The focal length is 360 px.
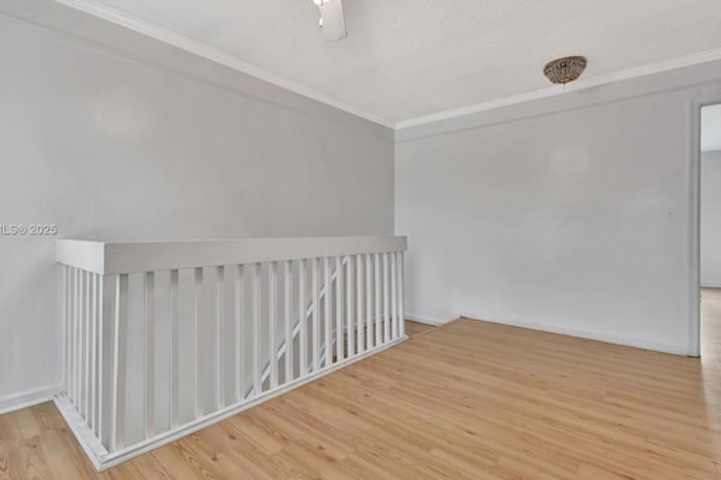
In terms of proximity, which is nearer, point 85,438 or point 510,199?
point 85,438

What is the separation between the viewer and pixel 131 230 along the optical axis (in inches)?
91.5

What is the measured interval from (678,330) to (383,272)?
242cm

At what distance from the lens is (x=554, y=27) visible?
255 centimetres

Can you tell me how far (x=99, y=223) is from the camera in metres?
2.17

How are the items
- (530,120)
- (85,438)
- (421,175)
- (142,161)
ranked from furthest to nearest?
(421,175), (530,120), (142,161), (85,438)

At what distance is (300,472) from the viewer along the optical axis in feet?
4.95

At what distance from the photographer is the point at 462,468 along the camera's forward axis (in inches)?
62.9

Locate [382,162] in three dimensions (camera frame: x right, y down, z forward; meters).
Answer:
(0.25, -1.01, 4.67)

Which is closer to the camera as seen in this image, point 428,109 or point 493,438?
point 493,438

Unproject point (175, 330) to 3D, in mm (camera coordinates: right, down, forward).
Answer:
(-925, 445, 1709)

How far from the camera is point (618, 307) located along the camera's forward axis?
11.4 ft

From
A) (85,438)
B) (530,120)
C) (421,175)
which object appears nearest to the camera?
(85,438)

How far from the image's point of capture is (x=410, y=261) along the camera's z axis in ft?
15.7

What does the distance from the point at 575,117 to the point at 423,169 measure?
1640mm

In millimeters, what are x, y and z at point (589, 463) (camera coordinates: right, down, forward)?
(964, 954, 1668)

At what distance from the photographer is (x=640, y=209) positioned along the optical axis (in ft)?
11.0

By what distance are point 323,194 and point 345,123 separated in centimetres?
92

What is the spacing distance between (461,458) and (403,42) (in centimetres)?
265

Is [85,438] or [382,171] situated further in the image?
[382,171]

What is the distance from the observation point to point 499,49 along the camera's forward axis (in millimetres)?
2868

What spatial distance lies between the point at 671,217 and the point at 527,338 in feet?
5.02

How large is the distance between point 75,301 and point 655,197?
436 cm
